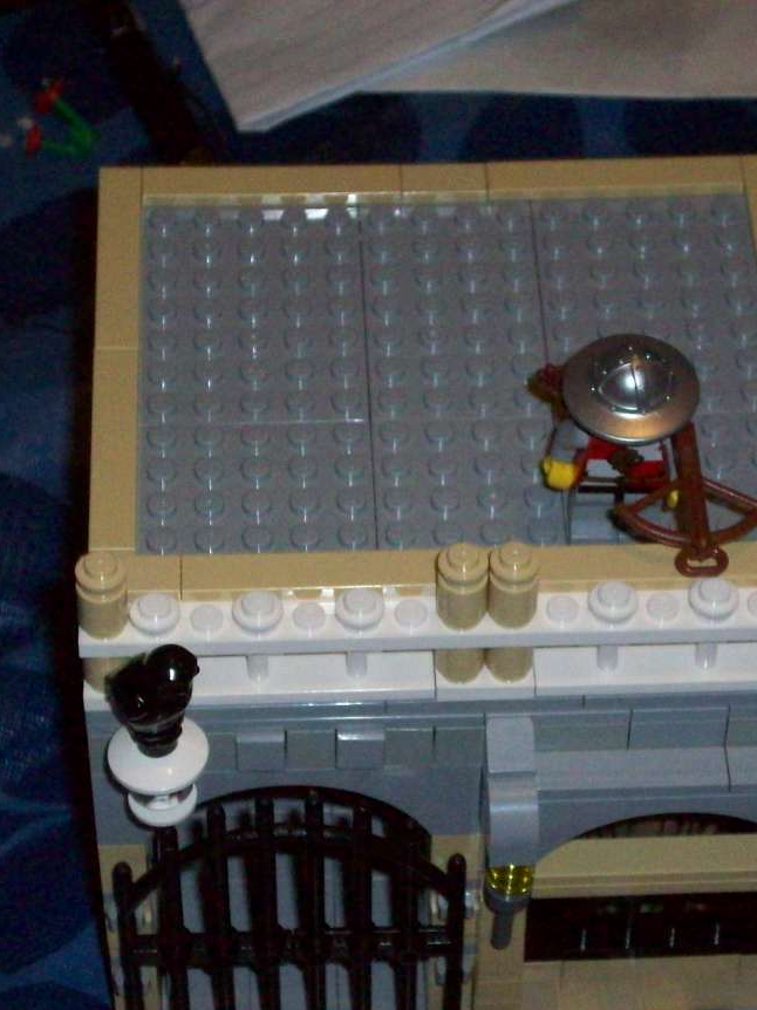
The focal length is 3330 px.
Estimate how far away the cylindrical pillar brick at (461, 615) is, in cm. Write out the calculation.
Opposite edges: (462, 544), (460, 683)
Real span ≈ 2.2 cm
Span in pixels = √((462 - 460)² + (683 - 544)²) = 139 px
Depth = focal length · real span / span in pixels = 3330 · 2.2 / 139 = 52.7 cm
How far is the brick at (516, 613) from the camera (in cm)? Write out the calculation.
Opposite edges: (515, 542), (510, 682)
Real span ≈ 2.2 cm
Span in pixels = √((515 - 510)² + (682 - 542)²) = 140 px
Depth = focal length · real span / span in pixels = 3330 · 2.2 / 140 = 52.3 cm
